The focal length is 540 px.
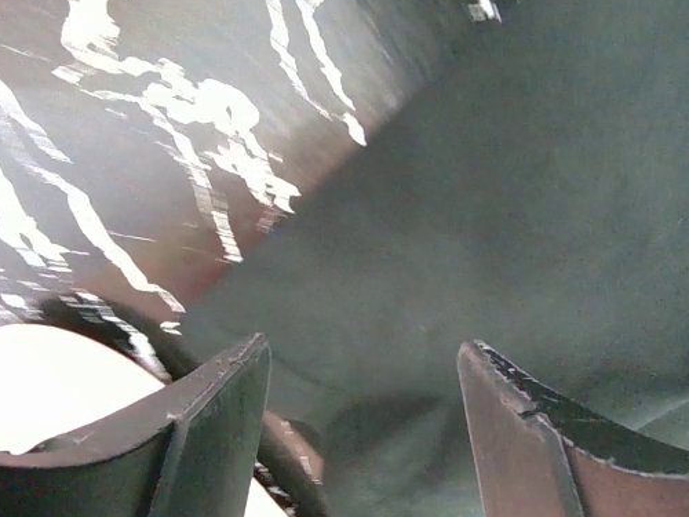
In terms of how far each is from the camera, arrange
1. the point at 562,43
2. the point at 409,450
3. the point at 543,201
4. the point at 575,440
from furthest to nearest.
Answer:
the point at 409,450
the point at 543,201
the point at 562,43
the point at 575,440

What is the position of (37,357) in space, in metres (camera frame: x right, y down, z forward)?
(-0.147, 0.048, 0.262)

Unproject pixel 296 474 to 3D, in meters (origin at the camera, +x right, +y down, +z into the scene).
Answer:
(-0.025, 0.113, 0.276)

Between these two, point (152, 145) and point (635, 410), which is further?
point (152, 145)

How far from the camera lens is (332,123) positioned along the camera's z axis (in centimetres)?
17.0

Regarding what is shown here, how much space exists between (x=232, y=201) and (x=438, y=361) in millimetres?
98

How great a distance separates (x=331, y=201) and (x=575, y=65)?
85mm

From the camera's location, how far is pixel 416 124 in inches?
6.29

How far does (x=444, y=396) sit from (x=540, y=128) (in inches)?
4.37

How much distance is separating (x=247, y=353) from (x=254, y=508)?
7.07 inches

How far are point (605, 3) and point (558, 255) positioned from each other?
0.07 meters

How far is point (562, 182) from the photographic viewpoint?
151 millimetres

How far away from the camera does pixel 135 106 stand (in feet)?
0.64

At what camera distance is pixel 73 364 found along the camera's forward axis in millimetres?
257

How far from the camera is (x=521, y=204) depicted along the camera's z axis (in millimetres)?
159

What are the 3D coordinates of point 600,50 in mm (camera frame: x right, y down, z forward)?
(64, -52, 132)

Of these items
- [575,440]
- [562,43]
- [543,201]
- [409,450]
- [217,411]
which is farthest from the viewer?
[409,450]

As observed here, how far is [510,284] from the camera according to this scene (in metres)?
0.17

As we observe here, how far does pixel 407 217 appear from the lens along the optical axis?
17.6cm

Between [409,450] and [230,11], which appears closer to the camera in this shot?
[230,11]

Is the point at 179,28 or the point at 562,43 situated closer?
the point at 562,43

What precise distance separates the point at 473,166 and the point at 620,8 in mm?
54

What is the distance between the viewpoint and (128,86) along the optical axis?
193mm
